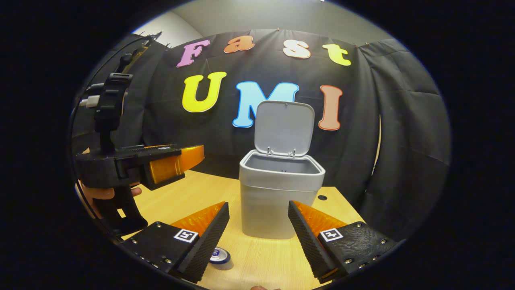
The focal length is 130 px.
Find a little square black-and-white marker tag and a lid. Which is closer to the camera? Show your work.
Little square black-and-white marker tag: pixel (331, 235), depth ≈ 5.9 cm
Lid: pixel (285, 118), depth ≈ 39.9 cm
Comparison: 5.9 < 39.9
Closer to the camera: little square black-and-white marker tag
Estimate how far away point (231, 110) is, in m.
0.675
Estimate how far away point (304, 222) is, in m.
0.093
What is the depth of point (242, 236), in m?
0.310
